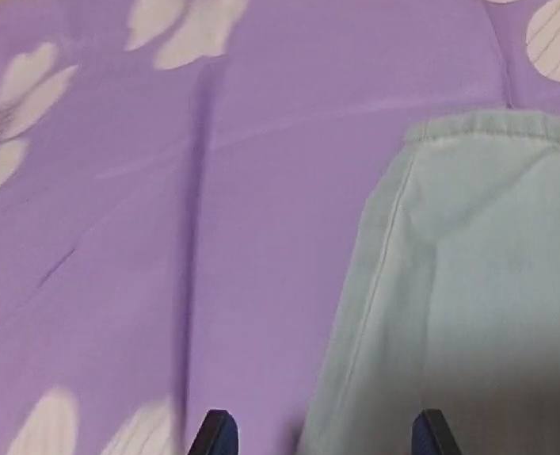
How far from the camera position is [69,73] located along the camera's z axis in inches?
16.11

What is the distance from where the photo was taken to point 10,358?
0.23m

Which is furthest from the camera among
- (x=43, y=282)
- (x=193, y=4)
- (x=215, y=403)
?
(x=193, y=4)

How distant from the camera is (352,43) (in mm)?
245

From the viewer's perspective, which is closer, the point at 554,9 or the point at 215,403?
the point at 215,403

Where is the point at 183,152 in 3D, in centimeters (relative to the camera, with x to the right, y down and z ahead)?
(-5.2, -4.0, 25.6)

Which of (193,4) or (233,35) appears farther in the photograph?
(193,4)

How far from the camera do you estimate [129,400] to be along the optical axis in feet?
0.60

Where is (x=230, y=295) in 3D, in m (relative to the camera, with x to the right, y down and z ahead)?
(-0.020, 0.026, 0.191)

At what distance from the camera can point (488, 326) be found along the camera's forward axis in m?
0.14

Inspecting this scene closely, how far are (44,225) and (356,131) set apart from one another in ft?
0.65

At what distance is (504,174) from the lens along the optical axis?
0.569 feet

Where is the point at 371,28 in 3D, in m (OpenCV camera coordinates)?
(0.046, -0.107, 0.244)

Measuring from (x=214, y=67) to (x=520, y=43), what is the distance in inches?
7.02

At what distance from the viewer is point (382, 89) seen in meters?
0.22

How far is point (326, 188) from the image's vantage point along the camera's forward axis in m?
0.20

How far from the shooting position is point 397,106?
0.695 ft

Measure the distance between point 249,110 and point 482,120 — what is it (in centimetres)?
11.8

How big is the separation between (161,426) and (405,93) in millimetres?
175

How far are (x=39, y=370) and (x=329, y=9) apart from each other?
0.25m

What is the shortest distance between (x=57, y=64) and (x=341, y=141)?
357 mm

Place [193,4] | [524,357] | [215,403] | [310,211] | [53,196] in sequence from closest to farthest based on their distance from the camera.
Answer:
1. [524,357]
2. [215,403]
3. [310,211]
4. [53,196]
5. [193,4]

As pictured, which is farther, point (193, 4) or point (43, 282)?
point (193, 4)
